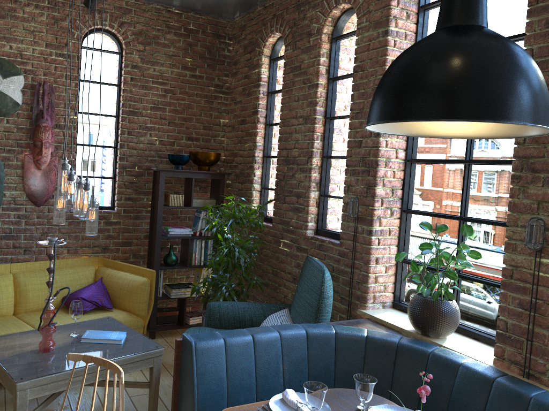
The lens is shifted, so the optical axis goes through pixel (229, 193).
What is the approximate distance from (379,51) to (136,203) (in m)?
2.76

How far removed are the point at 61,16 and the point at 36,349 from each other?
9.76 feet

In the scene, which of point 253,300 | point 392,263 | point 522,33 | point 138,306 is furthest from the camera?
point 253,300

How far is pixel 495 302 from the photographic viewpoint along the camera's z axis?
2.65m

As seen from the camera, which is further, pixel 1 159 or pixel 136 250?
pixel 136 250

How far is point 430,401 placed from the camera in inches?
94.1

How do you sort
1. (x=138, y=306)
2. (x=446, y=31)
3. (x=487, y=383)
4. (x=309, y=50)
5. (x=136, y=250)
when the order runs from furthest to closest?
1. (x=136, y=250)
2. (x=138, y=306)
3. (x=309, y=50)
4. (x=487, y=383)
5. (x=446, y=31)

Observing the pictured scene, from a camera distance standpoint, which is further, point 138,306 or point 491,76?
point 138,306

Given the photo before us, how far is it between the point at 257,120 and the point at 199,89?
0.83 m

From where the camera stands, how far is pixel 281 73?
4.44 meters

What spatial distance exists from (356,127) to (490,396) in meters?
1.82

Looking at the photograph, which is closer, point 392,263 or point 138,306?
point 392,263

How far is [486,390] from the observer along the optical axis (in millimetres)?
2181

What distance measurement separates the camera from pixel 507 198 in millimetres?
2604

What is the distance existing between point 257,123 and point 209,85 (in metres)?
0.83

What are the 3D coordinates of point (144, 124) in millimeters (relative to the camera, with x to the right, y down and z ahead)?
(-862, -692, 4772)

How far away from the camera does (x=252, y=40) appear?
469cm

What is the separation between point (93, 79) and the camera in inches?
182

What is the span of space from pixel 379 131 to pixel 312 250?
2.14m

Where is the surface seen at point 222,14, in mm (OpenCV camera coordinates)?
(-77, -1881, 4951)

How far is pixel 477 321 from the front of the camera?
2736 mm

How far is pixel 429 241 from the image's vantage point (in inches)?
120

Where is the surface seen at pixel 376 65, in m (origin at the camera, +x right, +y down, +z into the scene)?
(0.97, -0.86, 3.15)
